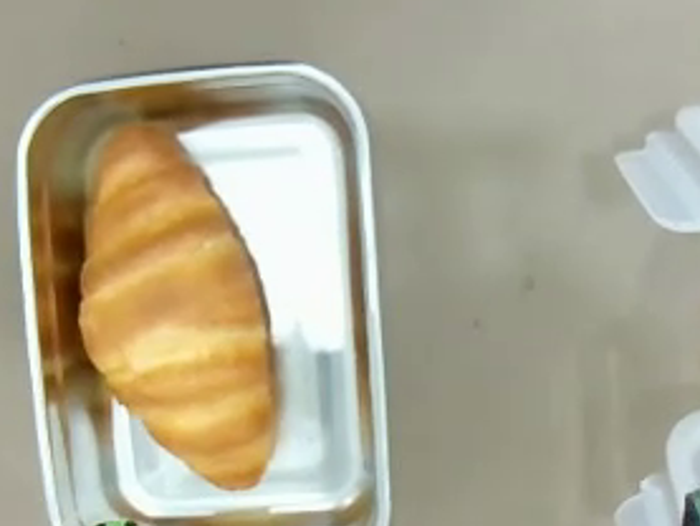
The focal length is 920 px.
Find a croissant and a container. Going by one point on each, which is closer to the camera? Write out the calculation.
Croissant: pixel (175, 309), depth ≈ 32.3 cm
Container: pixel (276, 135), depth ≈ 36.2 cm
Depths: 32.3 < 36.2
Closer to the camera: croissant
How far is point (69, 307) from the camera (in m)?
0.343
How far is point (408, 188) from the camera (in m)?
0.366
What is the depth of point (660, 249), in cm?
36.8
